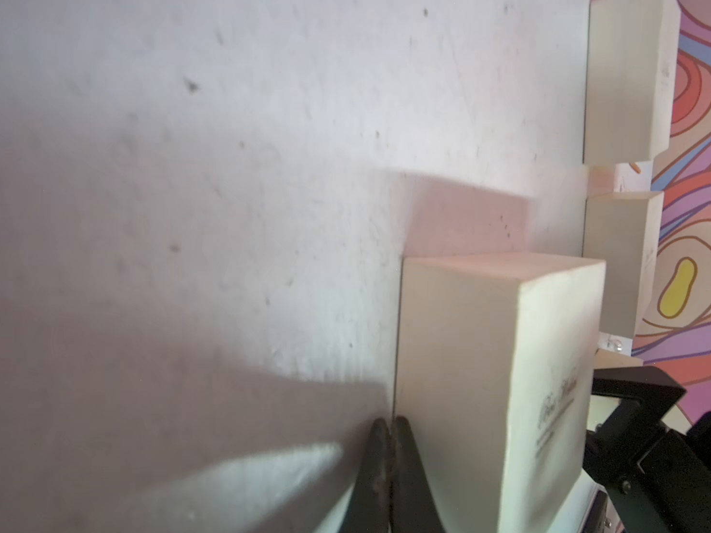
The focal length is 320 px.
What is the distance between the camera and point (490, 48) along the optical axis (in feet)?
0.358

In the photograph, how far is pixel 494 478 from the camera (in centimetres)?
8.1

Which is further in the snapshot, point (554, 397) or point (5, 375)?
point (554, 397)

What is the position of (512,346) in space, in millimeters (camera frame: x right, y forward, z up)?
(38, 75, -18)

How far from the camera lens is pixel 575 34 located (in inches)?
6.62

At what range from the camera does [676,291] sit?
46.4 cm

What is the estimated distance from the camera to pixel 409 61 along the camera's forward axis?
0.276 ft

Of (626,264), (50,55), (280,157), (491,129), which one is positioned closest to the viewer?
(50,55)

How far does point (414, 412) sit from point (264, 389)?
4.7 centimetres

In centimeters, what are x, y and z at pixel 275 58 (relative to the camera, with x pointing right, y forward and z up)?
(-1.5, 6.2, 3.7)

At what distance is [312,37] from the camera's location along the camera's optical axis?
66mm

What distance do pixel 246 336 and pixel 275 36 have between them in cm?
5.5

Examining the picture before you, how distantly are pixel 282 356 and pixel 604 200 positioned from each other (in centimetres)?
24.2

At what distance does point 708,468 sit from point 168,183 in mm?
243

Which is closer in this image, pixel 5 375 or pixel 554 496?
pixel 5 375

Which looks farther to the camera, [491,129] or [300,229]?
[491,129]

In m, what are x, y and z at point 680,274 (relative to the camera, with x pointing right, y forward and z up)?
(0.505, 0.458, -0.012)

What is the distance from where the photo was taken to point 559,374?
9.9cm

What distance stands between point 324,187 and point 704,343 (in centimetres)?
66.4

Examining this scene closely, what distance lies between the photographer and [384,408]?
0.099 metres

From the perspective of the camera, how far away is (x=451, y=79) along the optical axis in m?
0.096

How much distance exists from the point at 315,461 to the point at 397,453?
0.069 ft

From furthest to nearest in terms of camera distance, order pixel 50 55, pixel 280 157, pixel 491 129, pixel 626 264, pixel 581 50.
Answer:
pixel 626 264
pixel 581 50
pixel 491 129
pixel 280 157
pixel 50 55
